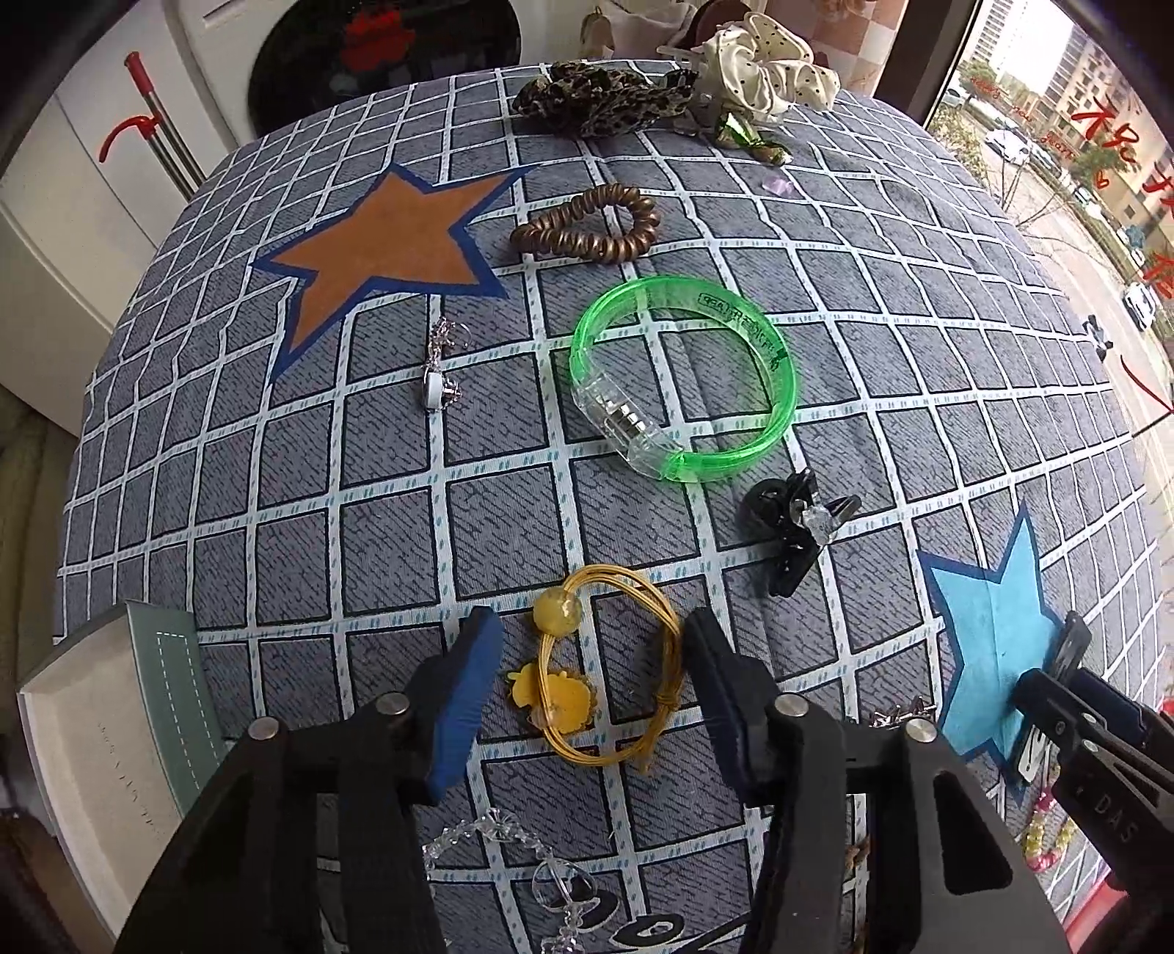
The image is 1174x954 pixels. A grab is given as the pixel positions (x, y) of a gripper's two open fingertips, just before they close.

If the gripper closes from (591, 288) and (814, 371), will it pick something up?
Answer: Yes

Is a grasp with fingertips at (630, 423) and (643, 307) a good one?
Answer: No

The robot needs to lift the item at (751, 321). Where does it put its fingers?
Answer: [[563, 332], [804, 420]]

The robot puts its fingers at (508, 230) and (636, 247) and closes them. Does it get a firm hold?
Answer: No

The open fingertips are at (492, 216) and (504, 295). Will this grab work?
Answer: No

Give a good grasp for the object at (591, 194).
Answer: [[562, 198], [587, 287]]

